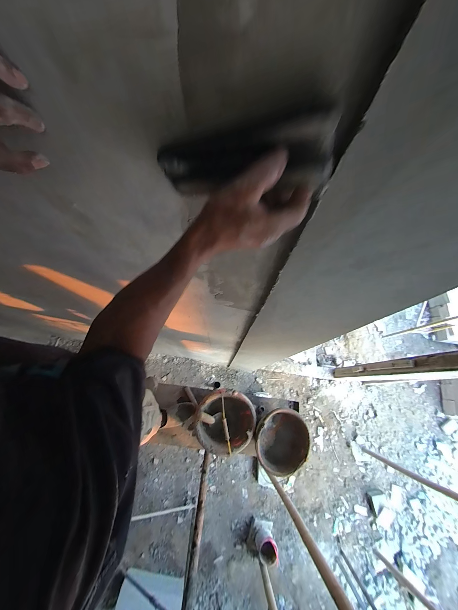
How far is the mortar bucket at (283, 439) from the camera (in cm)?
109.4
